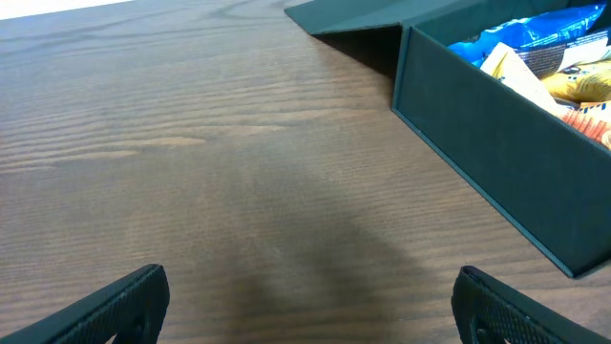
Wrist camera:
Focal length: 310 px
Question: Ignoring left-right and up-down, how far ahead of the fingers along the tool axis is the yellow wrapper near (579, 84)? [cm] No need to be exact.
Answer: 19 cm

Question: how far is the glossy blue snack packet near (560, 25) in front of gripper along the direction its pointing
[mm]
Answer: 235 mm

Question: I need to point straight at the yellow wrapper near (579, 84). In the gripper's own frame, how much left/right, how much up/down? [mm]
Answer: 222 mm to the right and 27 mm up

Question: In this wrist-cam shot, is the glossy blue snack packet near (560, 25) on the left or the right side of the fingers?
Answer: Right

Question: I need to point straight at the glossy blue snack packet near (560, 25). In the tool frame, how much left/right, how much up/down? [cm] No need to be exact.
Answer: 23 cm to the right and 7 cm up

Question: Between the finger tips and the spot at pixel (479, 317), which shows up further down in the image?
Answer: The spot at pixel (479, 317)

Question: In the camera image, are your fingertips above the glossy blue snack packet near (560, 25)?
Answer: No

